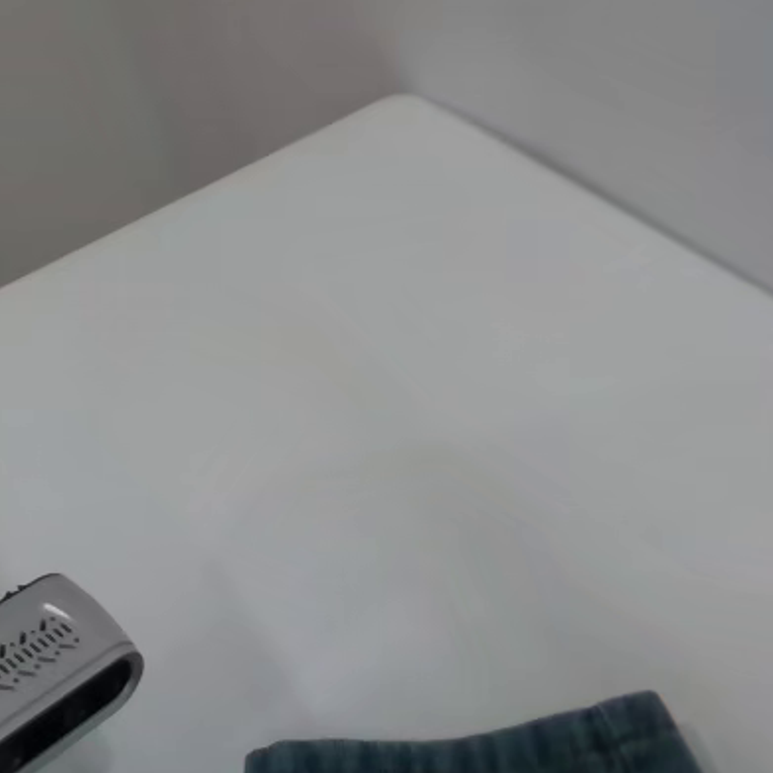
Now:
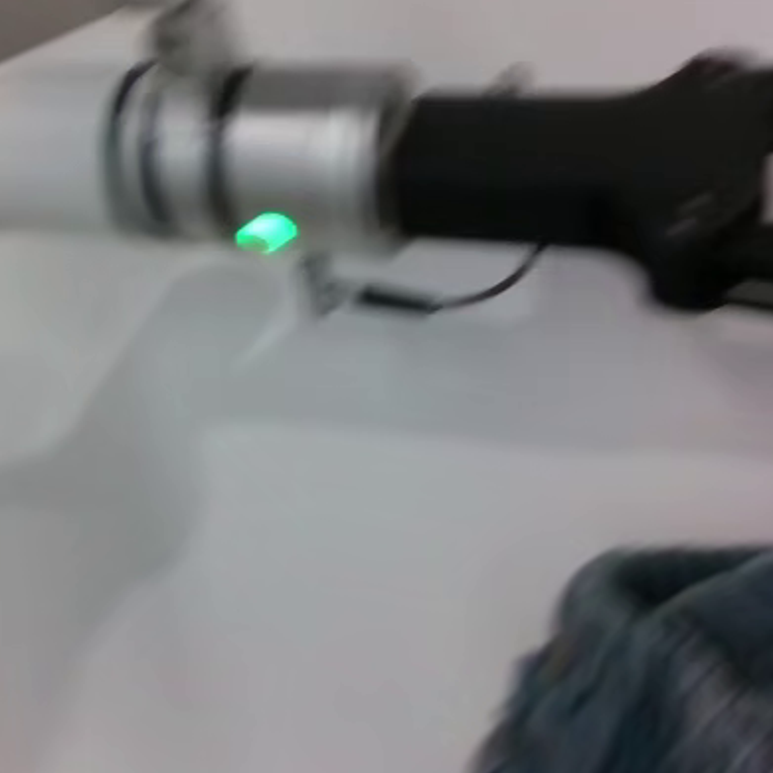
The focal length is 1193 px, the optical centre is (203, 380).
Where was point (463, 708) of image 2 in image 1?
out of view
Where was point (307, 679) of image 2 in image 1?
out of view
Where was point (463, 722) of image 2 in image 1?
out of view
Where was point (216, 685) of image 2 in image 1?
out of view
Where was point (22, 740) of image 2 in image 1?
out of view
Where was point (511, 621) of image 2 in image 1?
out of view
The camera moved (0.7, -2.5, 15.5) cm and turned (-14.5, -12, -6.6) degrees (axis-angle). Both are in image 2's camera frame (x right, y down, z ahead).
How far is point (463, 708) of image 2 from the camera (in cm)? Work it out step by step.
Match in image 1: out of view, so can't triangulate
Depth ~ 35.2 cm
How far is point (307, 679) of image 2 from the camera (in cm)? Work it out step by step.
Match in image 1: out of view, so can't triangulate
Depth ~ 37.8 cm
